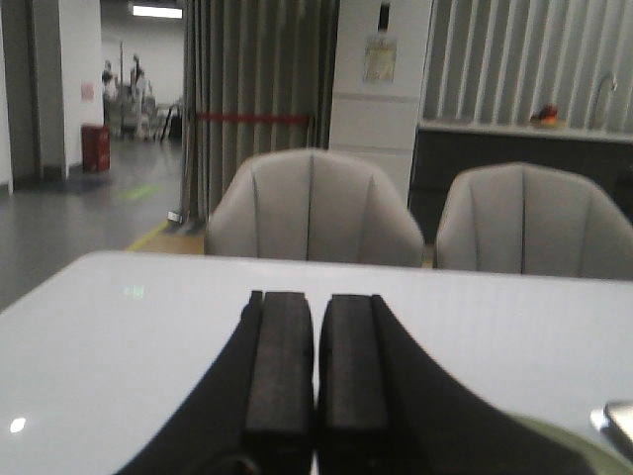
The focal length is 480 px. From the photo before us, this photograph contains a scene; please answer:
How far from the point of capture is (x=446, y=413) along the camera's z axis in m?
0.071

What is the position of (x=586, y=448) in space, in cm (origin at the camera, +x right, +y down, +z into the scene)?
(21.3, 18.5, 38.7)

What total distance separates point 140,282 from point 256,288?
0.171 metres

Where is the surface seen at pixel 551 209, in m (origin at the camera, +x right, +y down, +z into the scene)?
(0.560, -0.015, 1.169)

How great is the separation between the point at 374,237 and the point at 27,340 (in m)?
0.726

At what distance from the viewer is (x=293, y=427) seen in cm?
7.3

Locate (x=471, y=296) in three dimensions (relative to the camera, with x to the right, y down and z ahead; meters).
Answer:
(0.245, 0.128, 0.774)

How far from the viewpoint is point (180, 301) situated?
678mm

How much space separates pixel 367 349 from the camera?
3.72 inches

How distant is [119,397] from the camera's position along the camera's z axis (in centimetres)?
46.4

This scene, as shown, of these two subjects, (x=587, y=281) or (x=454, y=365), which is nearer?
(x=454, y=365)

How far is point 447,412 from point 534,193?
1.231 meters

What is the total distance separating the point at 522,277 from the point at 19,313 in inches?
31.13

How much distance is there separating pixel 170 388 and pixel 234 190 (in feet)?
2.113

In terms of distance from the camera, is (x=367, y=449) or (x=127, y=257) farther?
(x=127, y=257)

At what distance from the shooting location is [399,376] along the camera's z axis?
0.263 feet

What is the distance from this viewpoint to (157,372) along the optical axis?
509 millimetres

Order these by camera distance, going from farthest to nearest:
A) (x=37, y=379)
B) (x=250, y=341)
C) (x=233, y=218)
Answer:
(x=233, y=218) → (x=37, y=379) → (x=250, y=341)

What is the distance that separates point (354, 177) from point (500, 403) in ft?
2.375

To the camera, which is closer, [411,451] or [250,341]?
[411,451]

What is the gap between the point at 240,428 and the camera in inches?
2.76

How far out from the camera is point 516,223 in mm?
1183

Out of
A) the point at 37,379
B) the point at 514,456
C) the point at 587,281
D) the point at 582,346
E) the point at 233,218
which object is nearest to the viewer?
the point at 514,456
